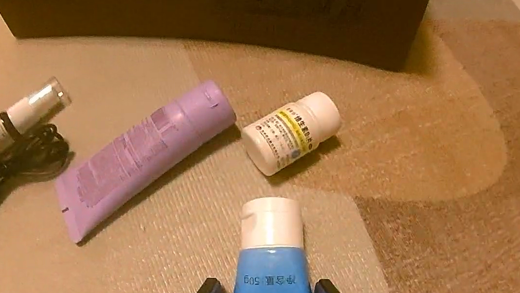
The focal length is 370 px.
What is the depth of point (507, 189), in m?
0.187
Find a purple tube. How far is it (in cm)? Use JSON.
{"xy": [94, 187], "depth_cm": 17.9}
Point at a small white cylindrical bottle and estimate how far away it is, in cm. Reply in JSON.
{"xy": [294, 130], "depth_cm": 17.3}
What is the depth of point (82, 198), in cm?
18.0
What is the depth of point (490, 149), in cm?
19.8
